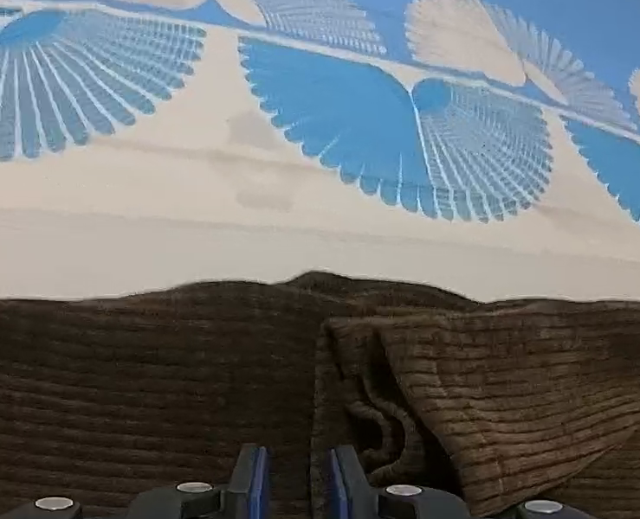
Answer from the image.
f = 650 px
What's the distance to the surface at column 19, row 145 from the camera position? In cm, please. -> 33
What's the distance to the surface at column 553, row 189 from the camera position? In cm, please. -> 48
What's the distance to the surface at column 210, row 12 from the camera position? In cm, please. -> 46
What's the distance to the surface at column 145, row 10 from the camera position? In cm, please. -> 43
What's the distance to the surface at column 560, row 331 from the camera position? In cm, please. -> 32
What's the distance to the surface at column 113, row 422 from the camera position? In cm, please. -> 25
